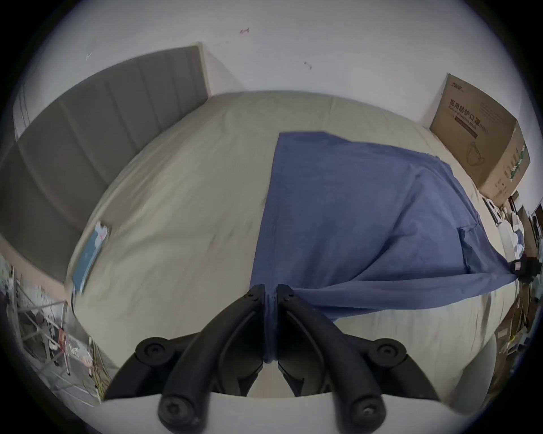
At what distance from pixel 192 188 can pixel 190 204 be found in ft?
0.131

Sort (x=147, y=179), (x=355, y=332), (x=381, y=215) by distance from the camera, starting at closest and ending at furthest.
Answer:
(x=355, y=332) < (x=381, y=215) < (x=147, y=179)

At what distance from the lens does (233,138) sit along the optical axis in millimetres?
370

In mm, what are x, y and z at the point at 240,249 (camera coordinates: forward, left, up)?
(203, 41, -42)

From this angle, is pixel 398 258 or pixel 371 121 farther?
pixel 371 121

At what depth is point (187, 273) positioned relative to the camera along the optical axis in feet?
0.601

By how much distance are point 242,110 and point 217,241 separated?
0.526m

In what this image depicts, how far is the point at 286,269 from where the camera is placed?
0.537 feet

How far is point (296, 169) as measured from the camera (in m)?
0.272

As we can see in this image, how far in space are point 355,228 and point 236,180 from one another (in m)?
0.210

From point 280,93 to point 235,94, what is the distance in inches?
9.92

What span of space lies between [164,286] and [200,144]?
0.350 m

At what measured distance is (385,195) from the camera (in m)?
0.220

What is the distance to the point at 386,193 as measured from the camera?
0.729ft

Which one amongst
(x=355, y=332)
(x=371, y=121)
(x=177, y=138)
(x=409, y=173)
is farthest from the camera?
(x=371, y=121)

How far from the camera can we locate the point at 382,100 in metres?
0.638

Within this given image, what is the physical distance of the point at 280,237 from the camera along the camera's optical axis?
0.193 metres

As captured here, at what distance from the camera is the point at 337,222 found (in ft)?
0.649

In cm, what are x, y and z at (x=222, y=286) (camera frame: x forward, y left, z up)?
(17.5, 5.9, -8.2)

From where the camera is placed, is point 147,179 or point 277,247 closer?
point 277,247

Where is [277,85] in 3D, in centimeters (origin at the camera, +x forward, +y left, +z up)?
(71.5, -3.5, 75.3)

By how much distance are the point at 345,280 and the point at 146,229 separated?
1.008 feet

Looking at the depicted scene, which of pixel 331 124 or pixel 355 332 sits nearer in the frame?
pixel 355 332
